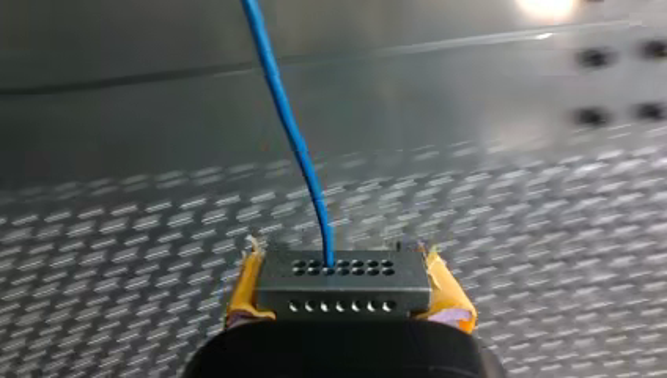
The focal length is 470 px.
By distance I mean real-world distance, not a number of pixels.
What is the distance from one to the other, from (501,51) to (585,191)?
0.093m

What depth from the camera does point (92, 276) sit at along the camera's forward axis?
0.291m

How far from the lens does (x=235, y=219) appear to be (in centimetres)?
27.2

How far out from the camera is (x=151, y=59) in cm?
23.4

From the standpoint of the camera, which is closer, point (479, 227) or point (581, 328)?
point (479, 227)

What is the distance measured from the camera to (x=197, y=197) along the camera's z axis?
266 millimetres

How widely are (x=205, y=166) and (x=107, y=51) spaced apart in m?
0.072

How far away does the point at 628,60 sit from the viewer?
0.229m

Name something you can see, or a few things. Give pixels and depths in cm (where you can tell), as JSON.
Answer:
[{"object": "blue cable", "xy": [291, 134]}, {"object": "grey connector", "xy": [343, 276], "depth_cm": 11.1}]

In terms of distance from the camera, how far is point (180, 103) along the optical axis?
0.798 ft

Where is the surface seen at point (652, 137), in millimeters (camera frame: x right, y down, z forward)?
(164, -33, 246)

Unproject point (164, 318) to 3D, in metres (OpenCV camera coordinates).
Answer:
(-0.109, 0.075, 0.304)

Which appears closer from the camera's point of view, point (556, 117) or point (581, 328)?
point (556, 117)

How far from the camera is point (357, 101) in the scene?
9.48 inches

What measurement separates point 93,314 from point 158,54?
0.174m

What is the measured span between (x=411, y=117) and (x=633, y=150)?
0.118m

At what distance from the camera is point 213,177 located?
0.261m
